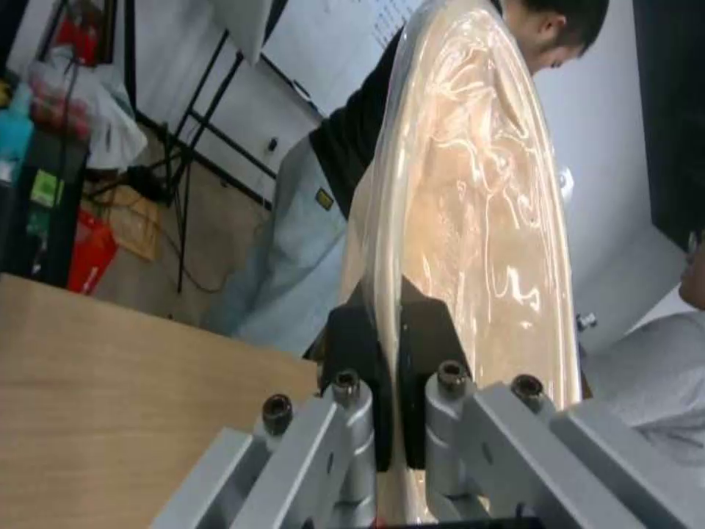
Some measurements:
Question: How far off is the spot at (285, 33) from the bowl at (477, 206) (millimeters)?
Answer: 2319 mm

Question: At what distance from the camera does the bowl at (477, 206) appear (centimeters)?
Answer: 18.5 cm

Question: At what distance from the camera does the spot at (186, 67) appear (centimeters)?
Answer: 238.1 cm

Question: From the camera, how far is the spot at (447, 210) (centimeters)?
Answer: 17.9 cm

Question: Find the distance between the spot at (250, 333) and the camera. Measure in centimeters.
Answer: 110.7 cm

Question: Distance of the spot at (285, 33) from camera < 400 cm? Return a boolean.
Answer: True

